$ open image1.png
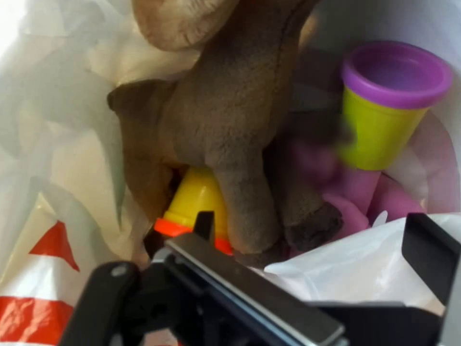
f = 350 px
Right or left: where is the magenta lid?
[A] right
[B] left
A
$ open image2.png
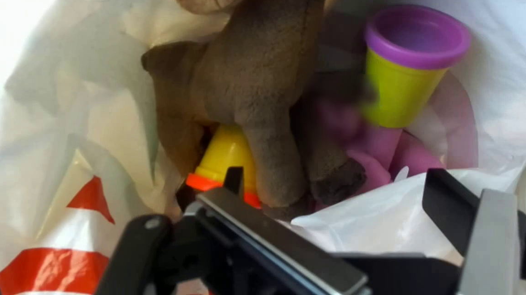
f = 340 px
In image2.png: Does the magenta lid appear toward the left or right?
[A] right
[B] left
A
